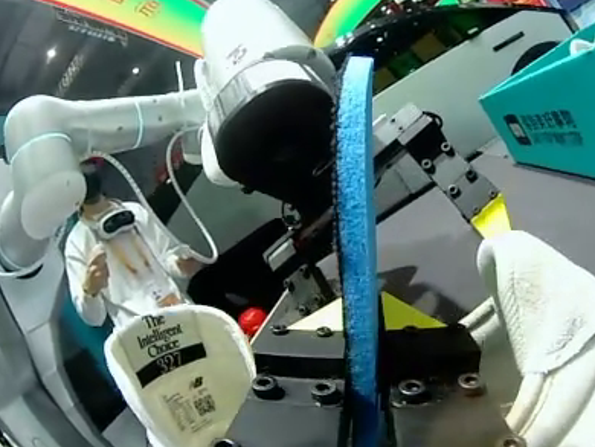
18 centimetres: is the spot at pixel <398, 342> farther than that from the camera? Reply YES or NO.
NO
